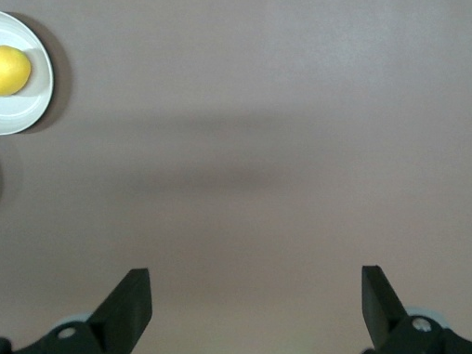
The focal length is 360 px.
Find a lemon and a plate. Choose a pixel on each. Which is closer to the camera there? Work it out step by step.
Lemon: at (5, 64), depth: about 54.1 cm
Plate: at (6, 115), depth: about 60.4 cm
Depths: 54.1 < 60.4
Answer: lemon
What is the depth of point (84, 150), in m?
0.620
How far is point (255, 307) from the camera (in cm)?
66.5
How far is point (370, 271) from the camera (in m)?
0.142
